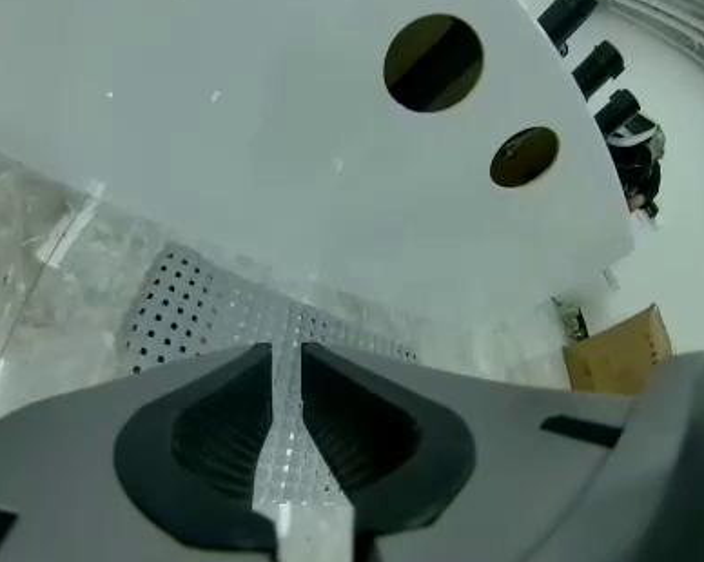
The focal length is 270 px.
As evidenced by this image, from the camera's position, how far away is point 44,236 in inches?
10.33

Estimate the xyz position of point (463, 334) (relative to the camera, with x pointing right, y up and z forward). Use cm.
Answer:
(36.3, -17.9, 91.7)

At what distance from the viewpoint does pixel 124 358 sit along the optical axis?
31.7cm

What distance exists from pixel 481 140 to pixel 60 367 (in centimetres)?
63.6

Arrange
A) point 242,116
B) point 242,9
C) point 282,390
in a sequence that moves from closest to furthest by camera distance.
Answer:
1. point 242,9
2. point 242,116
3. point 282,390

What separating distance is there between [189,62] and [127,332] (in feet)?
1.253

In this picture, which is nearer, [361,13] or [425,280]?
[361,13]

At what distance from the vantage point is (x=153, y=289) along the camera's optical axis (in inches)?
14.66

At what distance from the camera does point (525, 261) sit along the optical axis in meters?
0.589

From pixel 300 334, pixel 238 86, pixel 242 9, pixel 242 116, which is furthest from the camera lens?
pixel 300 334

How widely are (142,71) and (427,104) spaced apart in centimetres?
31.9

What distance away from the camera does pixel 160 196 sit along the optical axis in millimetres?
344

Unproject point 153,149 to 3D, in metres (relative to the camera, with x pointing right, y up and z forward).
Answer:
(-0.257, 0.165, 0.268)

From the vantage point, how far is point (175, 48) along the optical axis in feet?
0.545

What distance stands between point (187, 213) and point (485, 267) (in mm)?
596

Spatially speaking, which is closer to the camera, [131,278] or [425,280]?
[131,278]

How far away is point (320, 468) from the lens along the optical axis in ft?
1.521

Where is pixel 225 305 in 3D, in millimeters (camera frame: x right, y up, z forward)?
(-216, -50, 451)

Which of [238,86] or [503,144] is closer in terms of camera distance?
[238,86]

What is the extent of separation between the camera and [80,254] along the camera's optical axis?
0.301 m

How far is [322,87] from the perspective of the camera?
9.20 inches

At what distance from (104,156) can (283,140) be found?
0.275 metres

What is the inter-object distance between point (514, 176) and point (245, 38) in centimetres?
39.1
